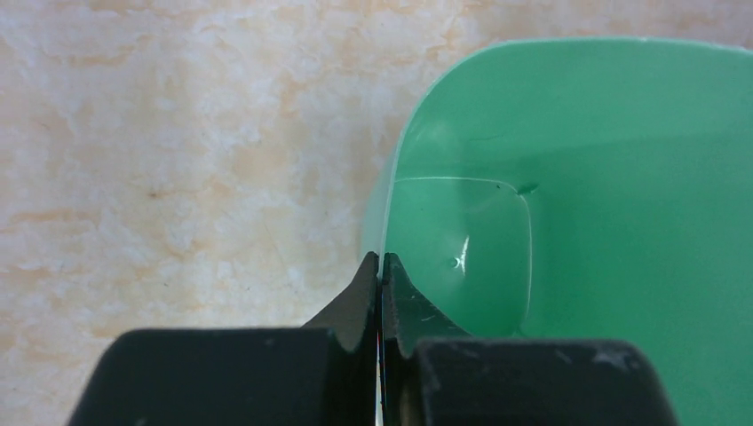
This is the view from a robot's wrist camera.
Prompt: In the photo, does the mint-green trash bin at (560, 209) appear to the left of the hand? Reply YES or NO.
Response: NO

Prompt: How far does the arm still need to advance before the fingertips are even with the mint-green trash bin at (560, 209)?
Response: Approx. 9.1 centimeters.

